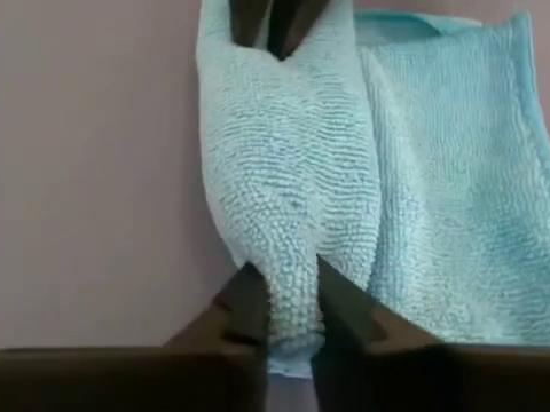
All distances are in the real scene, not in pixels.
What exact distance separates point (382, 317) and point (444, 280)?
0.08m

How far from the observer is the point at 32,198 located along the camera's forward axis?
134mm

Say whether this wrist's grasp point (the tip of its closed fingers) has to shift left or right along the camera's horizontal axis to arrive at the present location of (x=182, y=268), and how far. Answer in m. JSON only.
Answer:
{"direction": "left", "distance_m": 0.035}

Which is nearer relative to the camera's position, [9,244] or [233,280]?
[233,280]

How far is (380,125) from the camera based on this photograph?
0.486 ft

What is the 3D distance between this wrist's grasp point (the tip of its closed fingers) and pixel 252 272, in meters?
0.02

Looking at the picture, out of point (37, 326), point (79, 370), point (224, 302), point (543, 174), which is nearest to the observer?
point (79, 370)

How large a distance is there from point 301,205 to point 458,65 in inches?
4.89

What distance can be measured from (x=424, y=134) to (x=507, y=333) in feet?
0.27

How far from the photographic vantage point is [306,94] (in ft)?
0.41

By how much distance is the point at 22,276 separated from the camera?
4.73 inches

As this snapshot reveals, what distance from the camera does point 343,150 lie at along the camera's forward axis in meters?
0.12

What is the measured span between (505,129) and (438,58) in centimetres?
4.4

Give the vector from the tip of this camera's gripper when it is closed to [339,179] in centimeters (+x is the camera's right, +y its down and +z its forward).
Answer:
(1.8, -2.7, 0.3)

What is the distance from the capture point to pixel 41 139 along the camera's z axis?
0.481 ft

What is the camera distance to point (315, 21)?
5.55 inches

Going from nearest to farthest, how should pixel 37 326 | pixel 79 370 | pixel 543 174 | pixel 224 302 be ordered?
pixel 79 370, pixel 224 302, pixel 37 326, pixel 543 174

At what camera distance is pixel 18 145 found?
14.3 centimetres

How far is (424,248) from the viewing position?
0.460 ft

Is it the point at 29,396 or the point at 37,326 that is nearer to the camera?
the point at 29,396

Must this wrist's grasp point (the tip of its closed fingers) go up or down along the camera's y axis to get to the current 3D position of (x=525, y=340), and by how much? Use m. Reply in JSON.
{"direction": "down", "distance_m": 0.029}

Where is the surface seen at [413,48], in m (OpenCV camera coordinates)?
(0.064, -0.073, 0.178)

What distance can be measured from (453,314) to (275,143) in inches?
3.46

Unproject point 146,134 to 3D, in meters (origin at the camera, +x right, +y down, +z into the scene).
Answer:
(-0.056, -0.031, 0.157)

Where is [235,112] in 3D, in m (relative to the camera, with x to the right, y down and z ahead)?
(-0.012, -0.028, 0.113)

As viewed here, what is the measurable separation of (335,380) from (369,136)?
7.9 cm
